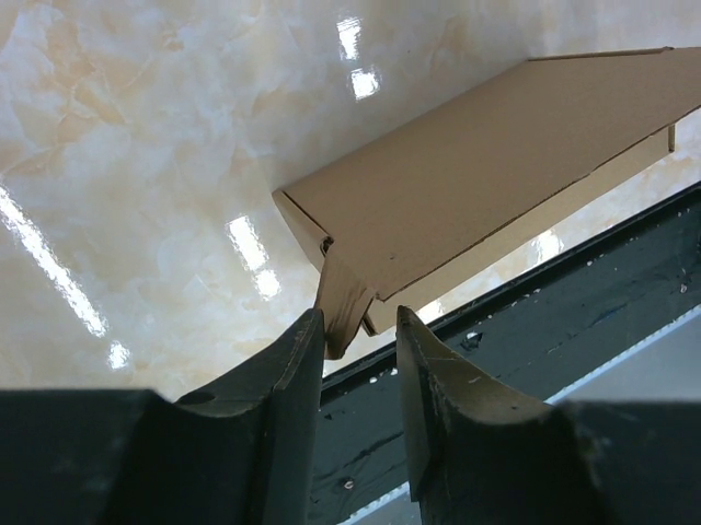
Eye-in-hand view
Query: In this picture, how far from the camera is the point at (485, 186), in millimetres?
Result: 163 mm
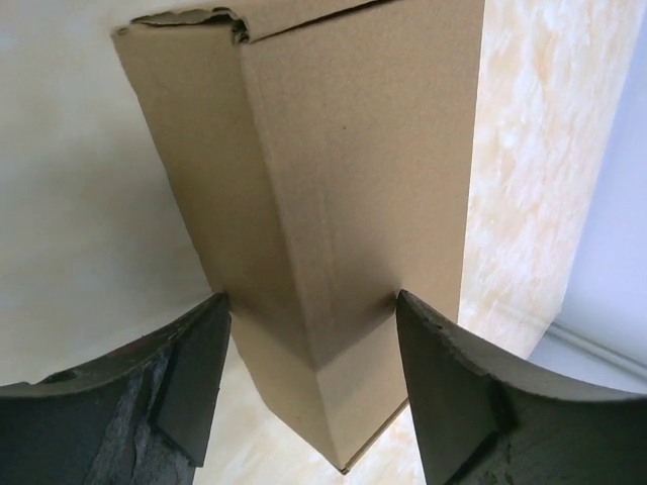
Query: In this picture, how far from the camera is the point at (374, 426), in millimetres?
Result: 175 mm
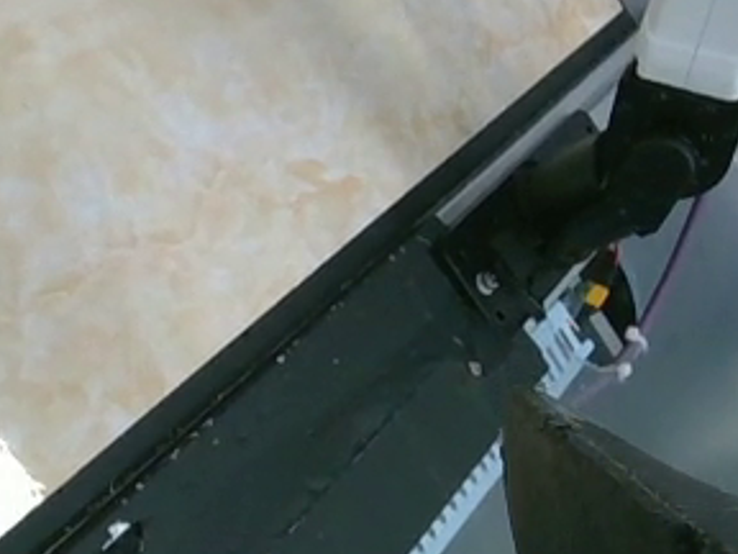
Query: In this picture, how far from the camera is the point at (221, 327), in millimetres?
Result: 462 mm
